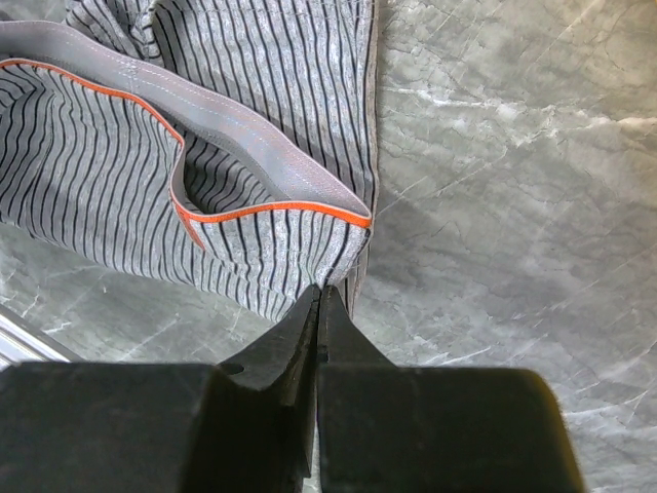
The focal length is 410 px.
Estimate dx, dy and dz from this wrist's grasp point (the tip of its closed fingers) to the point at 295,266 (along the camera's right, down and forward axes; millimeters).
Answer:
(-12, -9, 20)

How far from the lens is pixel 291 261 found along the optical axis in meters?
0.169

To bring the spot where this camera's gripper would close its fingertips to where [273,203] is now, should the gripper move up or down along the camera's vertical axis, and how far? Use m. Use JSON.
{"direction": "up", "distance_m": 0.034}

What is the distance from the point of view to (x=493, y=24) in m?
0.160

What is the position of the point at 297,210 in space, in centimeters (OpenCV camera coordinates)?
(-1.5, -1.3, 15.6)

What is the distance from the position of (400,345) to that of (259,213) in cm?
11.5

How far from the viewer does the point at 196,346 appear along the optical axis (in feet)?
0.871

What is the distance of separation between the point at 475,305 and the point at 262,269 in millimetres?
109

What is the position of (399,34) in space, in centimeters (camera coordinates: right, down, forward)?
(2.7, -8.9, 16.9)

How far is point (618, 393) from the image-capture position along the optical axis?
0.665 feet

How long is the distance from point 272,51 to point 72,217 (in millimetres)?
142

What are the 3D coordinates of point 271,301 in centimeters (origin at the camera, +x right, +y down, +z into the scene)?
(-3.0, 2.7, 18.9)

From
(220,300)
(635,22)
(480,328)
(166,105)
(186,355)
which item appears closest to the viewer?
(635,22)

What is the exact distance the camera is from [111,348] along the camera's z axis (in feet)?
0.945

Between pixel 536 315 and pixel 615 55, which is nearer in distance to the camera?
pixel 615 55

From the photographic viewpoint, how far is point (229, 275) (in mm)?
190

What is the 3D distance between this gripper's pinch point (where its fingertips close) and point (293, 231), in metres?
0.029

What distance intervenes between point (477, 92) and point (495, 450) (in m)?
0.168

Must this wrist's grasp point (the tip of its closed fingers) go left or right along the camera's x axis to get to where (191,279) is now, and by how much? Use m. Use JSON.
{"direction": "left", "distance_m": 0.070}

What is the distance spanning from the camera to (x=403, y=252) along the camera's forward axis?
20.4cm

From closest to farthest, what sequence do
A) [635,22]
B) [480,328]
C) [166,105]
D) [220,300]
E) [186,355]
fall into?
[635,22] < [166,105] < [480,328] < [220,300] < [186,355]

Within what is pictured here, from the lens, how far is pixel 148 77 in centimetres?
17.9

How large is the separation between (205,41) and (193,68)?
0.013 meters

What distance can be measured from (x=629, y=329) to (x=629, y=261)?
0.035 m

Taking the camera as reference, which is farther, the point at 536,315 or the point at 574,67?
the point at 536,315

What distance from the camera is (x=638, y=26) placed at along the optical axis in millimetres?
148
